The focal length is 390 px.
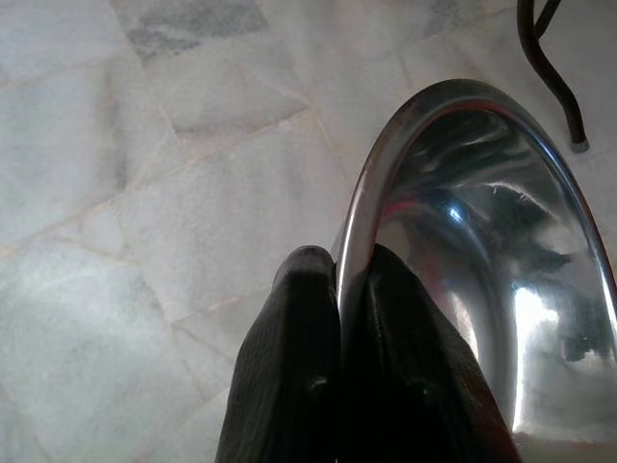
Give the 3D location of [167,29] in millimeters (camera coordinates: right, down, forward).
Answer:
(-286, -397, 760)

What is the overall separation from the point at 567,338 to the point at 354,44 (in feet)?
2.44

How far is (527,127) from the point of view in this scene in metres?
0.15

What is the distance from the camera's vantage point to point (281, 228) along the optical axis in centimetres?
70.9

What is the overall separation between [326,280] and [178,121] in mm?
738

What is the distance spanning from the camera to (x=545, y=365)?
186 mm

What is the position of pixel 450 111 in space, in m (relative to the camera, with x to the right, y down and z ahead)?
(0.041, -0.036, 0.117)

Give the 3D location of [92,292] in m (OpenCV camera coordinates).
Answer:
(-0.388, 0.106, 0.681)

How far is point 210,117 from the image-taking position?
2.409ft

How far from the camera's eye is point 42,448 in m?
0.64

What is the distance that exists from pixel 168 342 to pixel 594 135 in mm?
911

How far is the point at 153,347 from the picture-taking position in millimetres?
671

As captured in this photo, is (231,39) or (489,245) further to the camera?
(231,39)

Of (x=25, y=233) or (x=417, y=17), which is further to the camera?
(x=417, y=17)

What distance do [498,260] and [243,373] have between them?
0.534ft

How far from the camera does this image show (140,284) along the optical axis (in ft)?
2.25

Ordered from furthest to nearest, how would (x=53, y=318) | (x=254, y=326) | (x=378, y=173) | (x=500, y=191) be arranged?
1. (x=53, y=318)
2. (x=500, y=191)
3. (x=378, y=173)
4. (x=254, y=326)

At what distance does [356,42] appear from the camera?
2.599ft

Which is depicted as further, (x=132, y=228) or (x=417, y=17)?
(x=417, y=17)

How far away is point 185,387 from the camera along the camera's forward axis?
2.175 feet

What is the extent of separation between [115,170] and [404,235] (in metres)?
0.69

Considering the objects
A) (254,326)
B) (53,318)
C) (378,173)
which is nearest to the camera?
(254,326)

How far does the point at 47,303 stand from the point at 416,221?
2.395 feet
